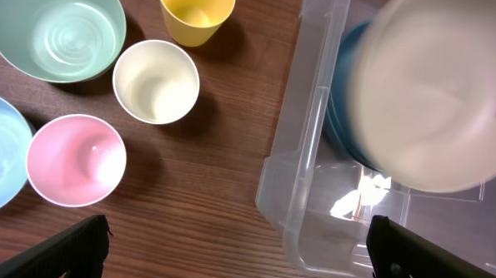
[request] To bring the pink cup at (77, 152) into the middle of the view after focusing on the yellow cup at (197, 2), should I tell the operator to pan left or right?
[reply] Left
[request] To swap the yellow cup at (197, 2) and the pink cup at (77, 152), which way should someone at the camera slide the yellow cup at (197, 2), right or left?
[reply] Left
